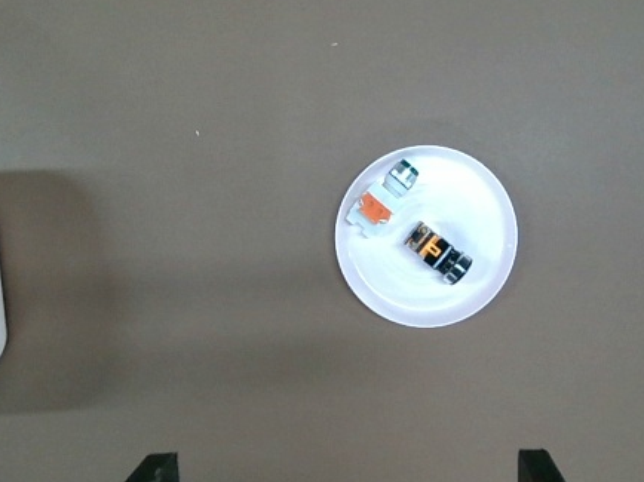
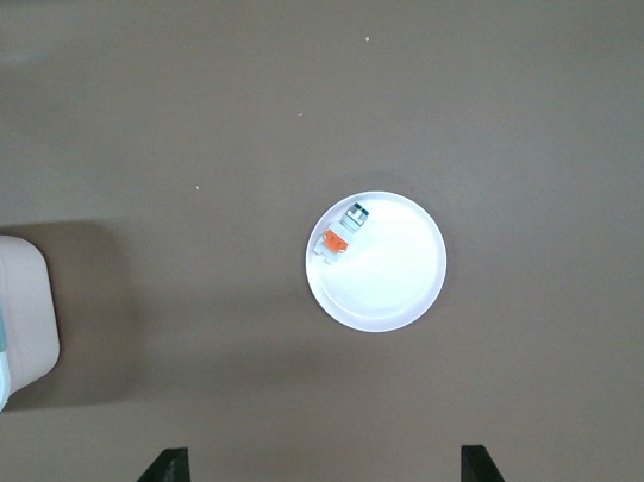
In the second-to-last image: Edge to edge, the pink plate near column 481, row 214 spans 19 cm.
